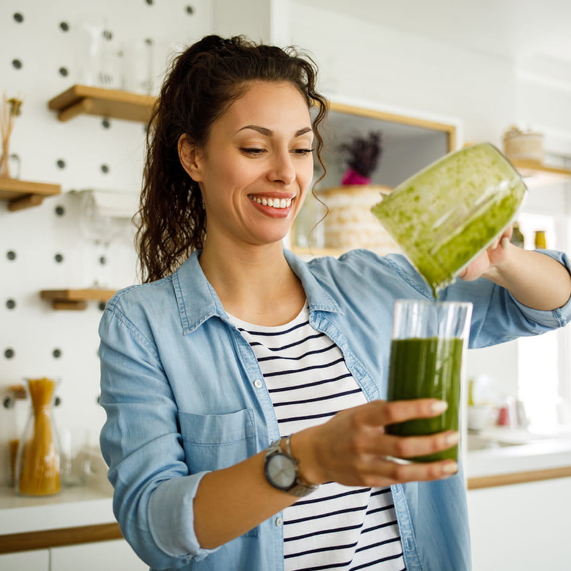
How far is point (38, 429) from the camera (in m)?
1.90
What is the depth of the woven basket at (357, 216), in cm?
235.9
